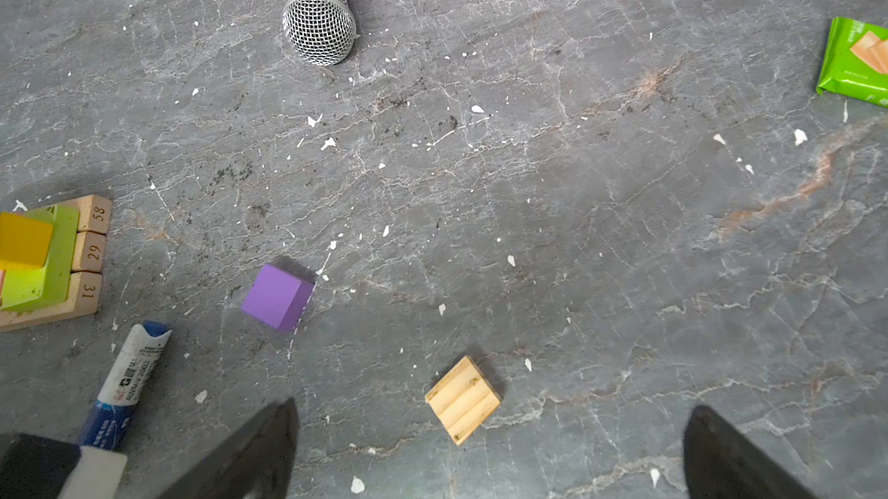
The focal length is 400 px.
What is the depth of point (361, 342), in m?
0.24
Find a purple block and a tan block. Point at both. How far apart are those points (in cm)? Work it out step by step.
Purple block: pixel (276, 297), depth ~ 24.1 cm
Tan block: pixel (462, 399), depth ~ 21.1 cm
Offset across the image ~ 12.3 cm
Depth offset = 24.1 - 21.1 = 3.0 cm
Straight-line distance = sqrt(offset across the image**2 + depth offset**2) = sqrt(12.3**2 + 3.0**2) = 12.7 cm
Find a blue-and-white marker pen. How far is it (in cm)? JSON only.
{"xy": [130, 380], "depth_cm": 23.5}
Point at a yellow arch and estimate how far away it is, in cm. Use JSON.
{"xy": [21, 240], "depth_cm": 24.3}
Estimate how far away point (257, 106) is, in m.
0.31
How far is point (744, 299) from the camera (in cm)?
22.2
